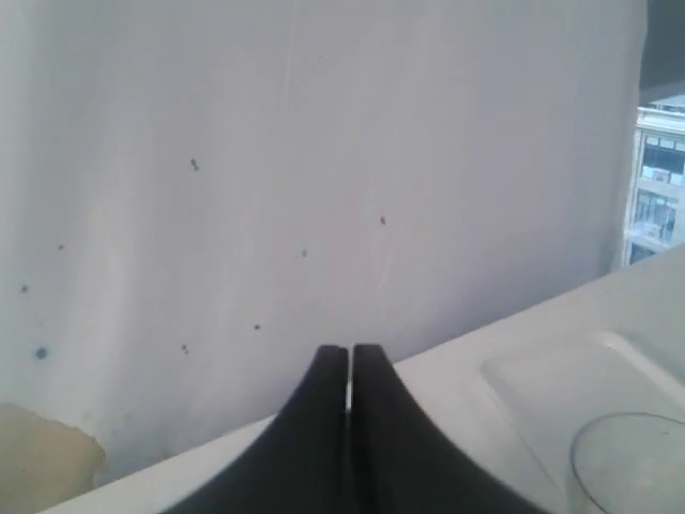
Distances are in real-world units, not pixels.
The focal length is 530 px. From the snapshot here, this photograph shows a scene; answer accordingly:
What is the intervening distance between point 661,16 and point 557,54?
0.617 ft

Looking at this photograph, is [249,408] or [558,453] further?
[249,408]

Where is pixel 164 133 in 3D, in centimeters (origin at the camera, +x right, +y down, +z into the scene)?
(-15.2, -8.6, 45.5)

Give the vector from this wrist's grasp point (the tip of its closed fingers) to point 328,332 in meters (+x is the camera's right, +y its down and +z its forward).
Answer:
(-0.017, 0.082, 0.488)

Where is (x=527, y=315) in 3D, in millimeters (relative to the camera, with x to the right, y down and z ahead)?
(242, 106, 689)

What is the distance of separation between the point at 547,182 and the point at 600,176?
0.338ft

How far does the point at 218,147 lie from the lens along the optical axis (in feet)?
1.577

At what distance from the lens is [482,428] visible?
51.8 cm

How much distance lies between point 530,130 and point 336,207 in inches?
10.65

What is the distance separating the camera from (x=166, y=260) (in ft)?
1.616

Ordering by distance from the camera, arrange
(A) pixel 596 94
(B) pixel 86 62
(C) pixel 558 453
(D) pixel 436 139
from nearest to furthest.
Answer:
(B) pixel 86 62, (C) pixel 558 453, (D) pixel 436 139, (A) pixel 596 94

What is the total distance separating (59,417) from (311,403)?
19.69 inches

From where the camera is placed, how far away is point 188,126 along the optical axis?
46.3 centimetres

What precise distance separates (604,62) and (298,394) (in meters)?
0.709

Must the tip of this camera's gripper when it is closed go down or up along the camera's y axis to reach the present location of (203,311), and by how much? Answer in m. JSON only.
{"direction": "down", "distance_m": 0.046}

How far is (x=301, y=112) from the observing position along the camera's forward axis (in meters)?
0.506

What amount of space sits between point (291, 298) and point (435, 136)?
239mm

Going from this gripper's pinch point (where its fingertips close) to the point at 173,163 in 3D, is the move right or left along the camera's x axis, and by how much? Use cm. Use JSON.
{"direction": "left", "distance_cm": 14.9}

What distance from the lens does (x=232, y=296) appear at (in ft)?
1.759

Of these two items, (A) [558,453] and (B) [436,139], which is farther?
(B) [436,139]

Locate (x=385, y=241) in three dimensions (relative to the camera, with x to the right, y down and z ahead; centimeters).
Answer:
(5.1, 0.9, 60.2)

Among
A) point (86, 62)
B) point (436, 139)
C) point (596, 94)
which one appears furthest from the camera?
point (596, 94)

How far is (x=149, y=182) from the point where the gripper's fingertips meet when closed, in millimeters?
390

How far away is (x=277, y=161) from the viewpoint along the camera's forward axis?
0.511 m

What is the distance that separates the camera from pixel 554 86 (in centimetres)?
64.2

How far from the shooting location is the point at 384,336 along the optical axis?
64.8cm
